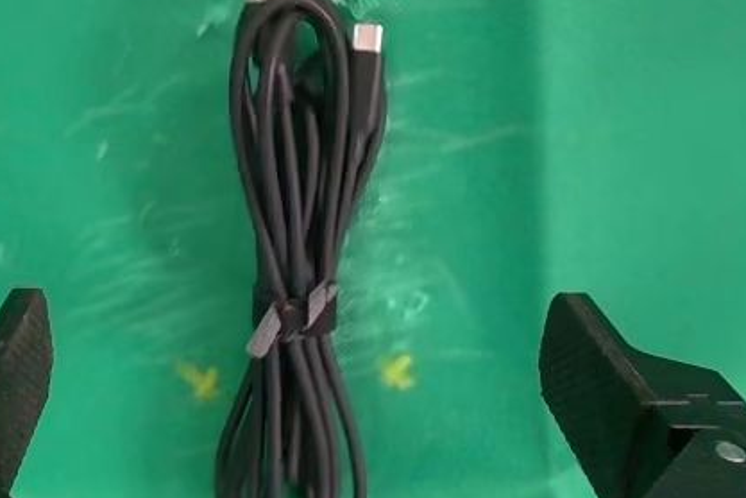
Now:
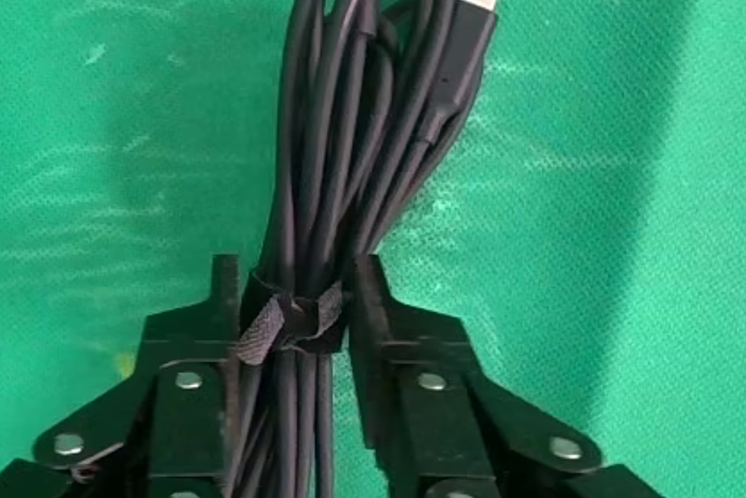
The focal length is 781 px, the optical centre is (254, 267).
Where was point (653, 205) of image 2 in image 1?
[552, 154]
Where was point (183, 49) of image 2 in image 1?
[163, 130]
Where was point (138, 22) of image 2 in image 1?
[125, 119]
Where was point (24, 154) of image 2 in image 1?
[70, 235]
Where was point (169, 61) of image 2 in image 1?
[155, 142]
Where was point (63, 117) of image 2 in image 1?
[90, 201]
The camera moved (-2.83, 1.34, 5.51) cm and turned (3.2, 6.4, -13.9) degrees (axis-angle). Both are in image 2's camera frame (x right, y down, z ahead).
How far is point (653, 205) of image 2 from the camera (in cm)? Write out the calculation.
In image 1: (552, 154)
Lens distortion: small
Corrected for the turn = (552, 154) rotated by (-3.2, -6.4, 13.9) degrees = (468, 263)
Disparity in x = 468 - 653 = -185 px
Pixels from centre = 468 - 254 = 214 px
Depth = (focal length * move right - pixels from centre * move ahead) / disparity = (781 * (-2.83) - 214 * 5.51) / (-185) = (-2210.23 - 1179.14) / (-185) = -3389.37 / (-185) = 18.3 cm
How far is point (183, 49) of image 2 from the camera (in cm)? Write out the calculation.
In image 1: (163, 130)
Lens distortion: small
Corrected for the turn = (163, 130) rotated by (-3.2, -6.4, 13.9) degrees = (106, 144)
Disparity in y = 144 - 49 = 95 px
Pixels from centre = 144 - 267 = -123 px
Depth = (focal length * move down - pixels from centre * move ahead) / disparity = (781 * 1.34 - (-123) * 5.51) / 95 = (1046.54 - (-677.73)) / 95 = 1724.27 / 95 = 18.2 cm
